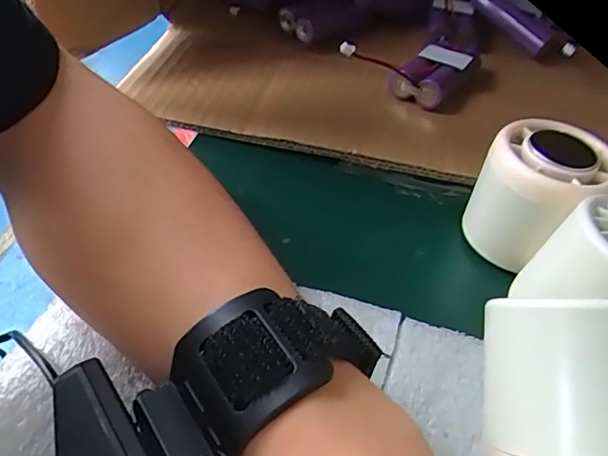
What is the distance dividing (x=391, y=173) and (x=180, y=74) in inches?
6.01

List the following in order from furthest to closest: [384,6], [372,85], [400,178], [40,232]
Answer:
[384,6] → [372,85] → [400,178] → [40,232]

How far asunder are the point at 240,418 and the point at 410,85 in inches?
9.62

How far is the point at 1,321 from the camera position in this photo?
1041 millimetres

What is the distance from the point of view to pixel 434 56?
1.111ft

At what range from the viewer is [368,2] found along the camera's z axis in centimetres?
38.3

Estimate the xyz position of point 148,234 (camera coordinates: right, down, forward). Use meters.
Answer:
(-0.052, 0.002, 0.178)

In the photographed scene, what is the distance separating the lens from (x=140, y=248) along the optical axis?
0.175 meters

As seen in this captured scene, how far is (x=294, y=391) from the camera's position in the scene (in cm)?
13.6

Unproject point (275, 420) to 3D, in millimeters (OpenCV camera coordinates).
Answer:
(-7, 48, 132)

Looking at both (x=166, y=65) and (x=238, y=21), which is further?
(x=238, y=21)

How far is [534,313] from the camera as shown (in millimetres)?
153

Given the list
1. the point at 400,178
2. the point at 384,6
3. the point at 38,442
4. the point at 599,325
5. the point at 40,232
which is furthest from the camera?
the point at 384,6

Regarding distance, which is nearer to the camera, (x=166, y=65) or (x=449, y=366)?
(x=449, y=366)

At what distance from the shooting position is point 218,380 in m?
0.139

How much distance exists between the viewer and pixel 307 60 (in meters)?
0.364

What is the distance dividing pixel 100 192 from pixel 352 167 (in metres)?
0.150

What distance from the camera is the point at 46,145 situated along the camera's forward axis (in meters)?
0.204

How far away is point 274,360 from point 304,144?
18.1cm

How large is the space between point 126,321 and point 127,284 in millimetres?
12

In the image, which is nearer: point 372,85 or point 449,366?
point 449,366

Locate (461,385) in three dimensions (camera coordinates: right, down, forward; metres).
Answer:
(0.060, 0.060, 0.202)
